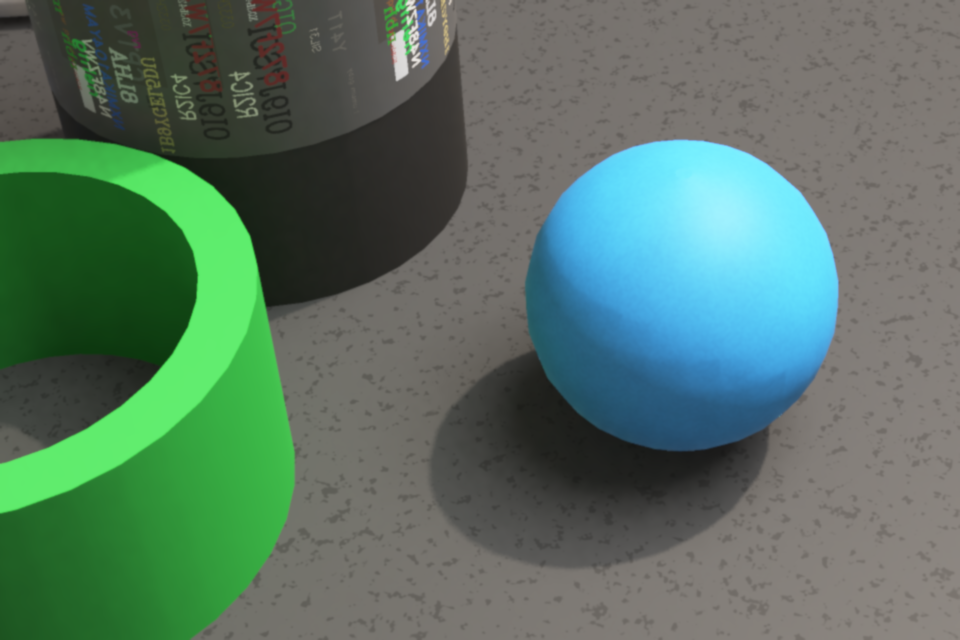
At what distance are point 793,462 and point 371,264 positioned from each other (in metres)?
0.10

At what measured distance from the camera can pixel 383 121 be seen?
13.06 inches

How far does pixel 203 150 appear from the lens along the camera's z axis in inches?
12.70

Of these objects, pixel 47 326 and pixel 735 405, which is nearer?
pixel 735 405

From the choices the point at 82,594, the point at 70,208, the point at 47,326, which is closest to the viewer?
the point at 82,594

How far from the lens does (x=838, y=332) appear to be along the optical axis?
335mm

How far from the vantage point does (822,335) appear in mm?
289

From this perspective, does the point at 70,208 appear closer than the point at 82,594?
No

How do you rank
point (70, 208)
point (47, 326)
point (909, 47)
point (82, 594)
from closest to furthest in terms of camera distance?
1. point (82, 594)
2. point (70, 208)
3. point (47, 326)
4. point (909, 47)

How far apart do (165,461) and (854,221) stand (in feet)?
0.56

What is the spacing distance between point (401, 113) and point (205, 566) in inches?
4.08

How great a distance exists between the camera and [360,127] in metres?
0.33

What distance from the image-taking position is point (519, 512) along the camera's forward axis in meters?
0.31

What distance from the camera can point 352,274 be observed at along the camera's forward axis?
35.1cm

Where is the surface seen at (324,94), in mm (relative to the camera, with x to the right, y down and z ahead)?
(-30, -43, 319)

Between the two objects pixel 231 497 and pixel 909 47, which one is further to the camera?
pixel 909 47

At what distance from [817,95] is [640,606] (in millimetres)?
157

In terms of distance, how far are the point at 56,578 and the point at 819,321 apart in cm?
13.5

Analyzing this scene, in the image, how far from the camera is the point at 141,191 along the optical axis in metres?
0.30

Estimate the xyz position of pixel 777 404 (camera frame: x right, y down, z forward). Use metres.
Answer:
(0.052, 0.015, 0.290)

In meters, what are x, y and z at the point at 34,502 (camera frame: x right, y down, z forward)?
(-0.067, 0.028, 0.250)

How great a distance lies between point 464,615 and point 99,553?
0.214 ft

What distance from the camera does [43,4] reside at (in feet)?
1.04
